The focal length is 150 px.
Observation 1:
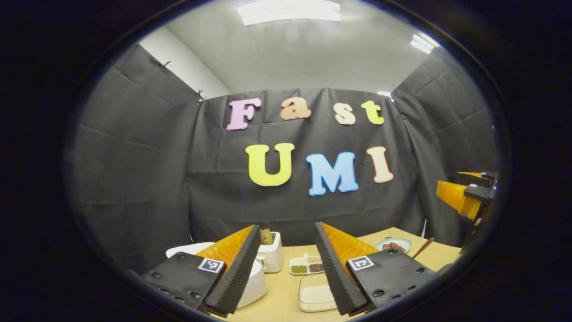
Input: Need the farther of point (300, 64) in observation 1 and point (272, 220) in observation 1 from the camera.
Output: point (300, 64) in observation 1
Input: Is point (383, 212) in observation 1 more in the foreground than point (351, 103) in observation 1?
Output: yes
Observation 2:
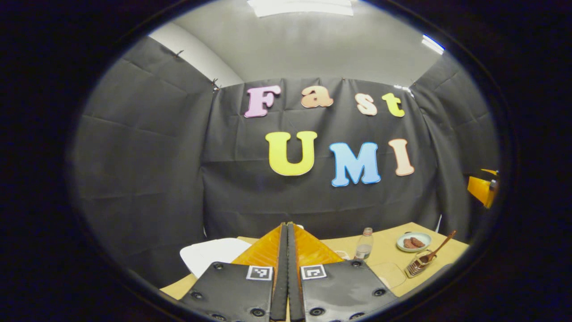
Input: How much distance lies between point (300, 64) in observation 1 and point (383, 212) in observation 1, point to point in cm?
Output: 264.8 centimetres
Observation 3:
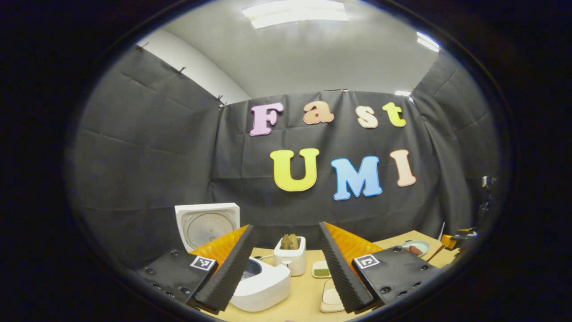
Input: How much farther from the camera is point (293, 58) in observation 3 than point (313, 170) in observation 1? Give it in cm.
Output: 85.2 centimetres
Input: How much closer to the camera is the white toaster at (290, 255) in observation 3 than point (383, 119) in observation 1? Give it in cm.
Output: 46.8 centimetres
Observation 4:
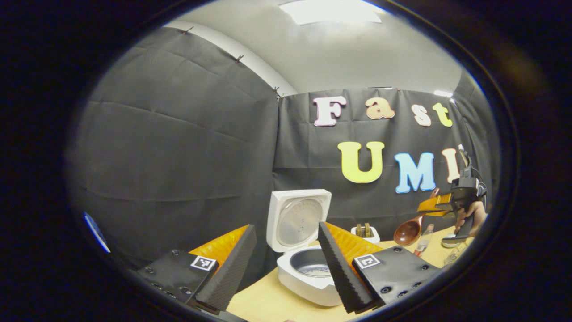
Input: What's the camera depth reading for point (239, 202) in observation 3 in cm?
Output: 101.8 centimetres
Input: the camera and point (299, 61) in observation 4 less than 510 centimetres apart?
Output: yes
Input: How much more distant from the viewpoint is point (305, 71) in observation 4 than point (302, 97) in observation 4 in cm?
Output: 97.8 centimetres
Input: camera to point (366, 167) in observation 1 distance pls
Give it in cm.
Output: 91.6 centimetres
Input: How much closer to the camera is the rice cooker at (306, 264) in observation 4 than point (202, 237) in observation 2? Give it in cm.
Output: 43.2 centimetres
